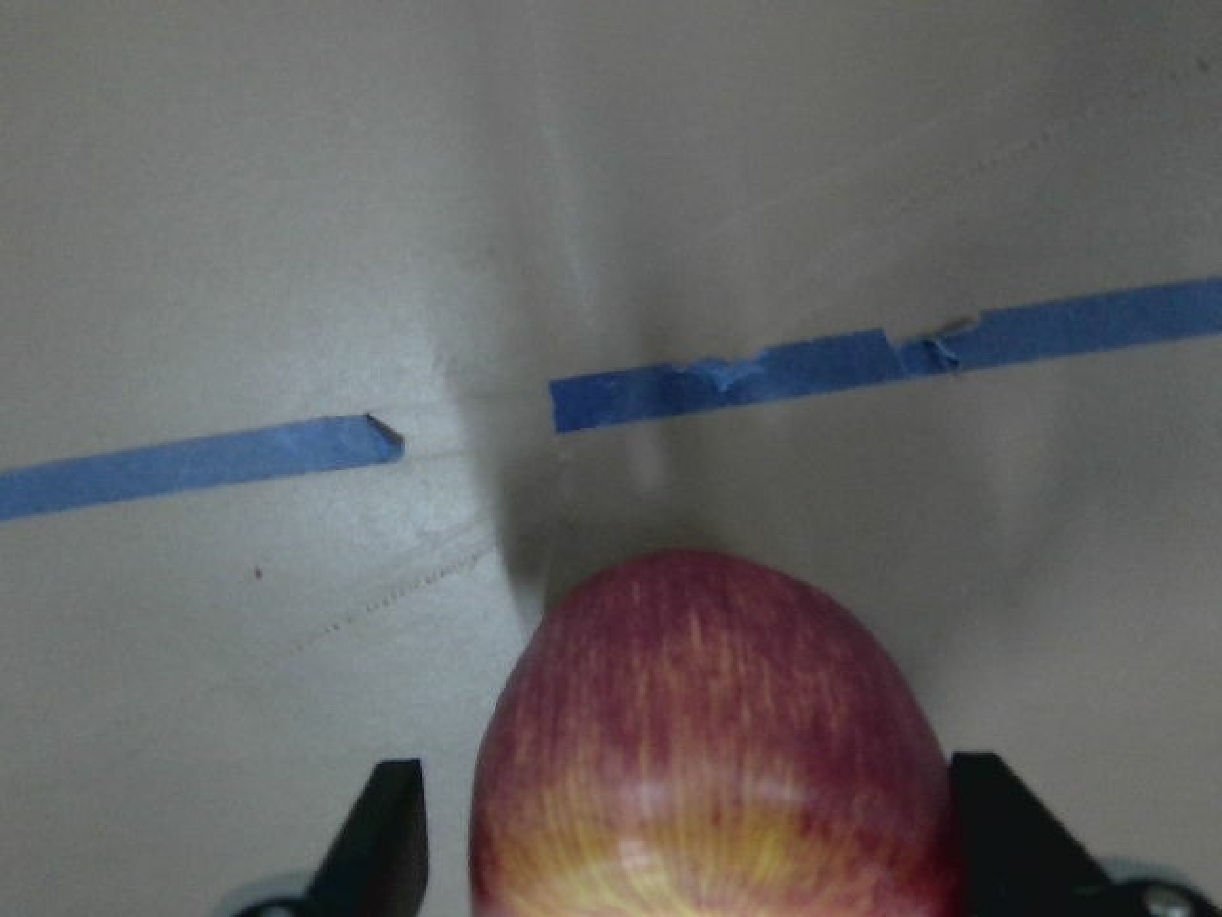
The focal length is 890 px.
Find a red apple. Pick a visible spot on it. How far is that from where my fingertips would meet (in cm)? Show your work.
Where the fingertips would meet: at (680, 778), depth ≈ 16.0 cm
Red apple: at (707, 749), depth ≈ 12.4 cm
Forward = object depth - fingertip depth = 12.4 - 16.0 = -3.6 cm
Right of the fingertips ≈ 0.1 cm
Down from the fingertips ≈ -1.7 cm
Distance = √(forward² + right² + down²) = √((-3.6)² + 0.1² + (-1.7)²) = 4.0 cm
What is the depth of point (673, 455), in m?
0.16
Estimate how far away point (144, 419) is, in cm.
16.5
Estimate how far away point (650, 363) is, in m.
0.16
